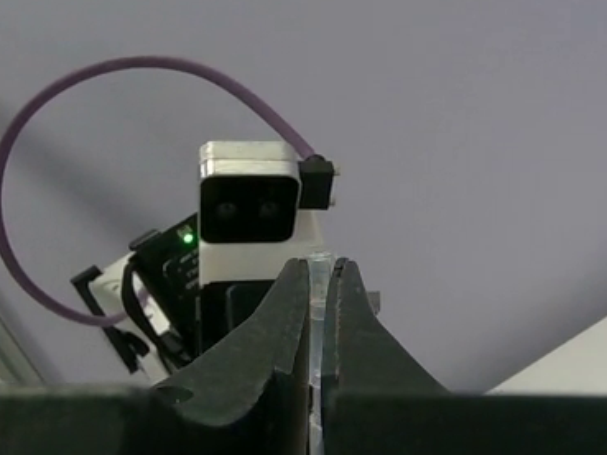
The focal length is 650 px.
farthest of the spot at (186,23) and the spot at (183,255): The spot at (186,23)
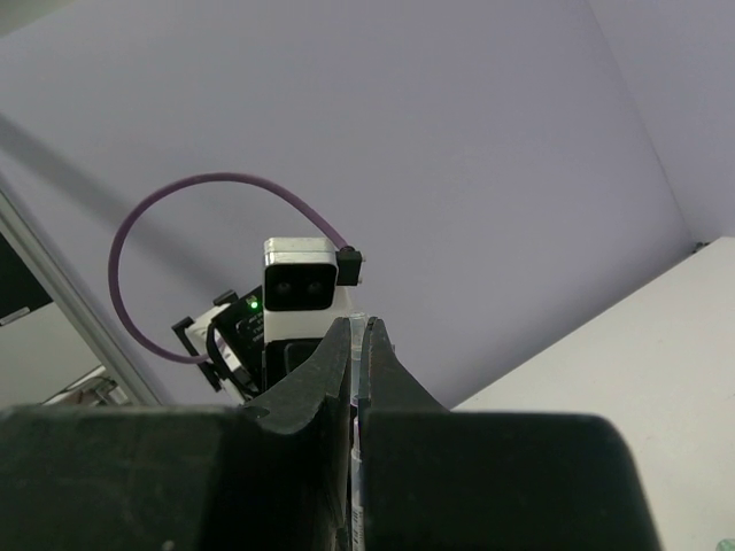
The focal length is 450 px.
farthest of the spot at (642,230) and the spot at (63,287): The spot at (642,230)
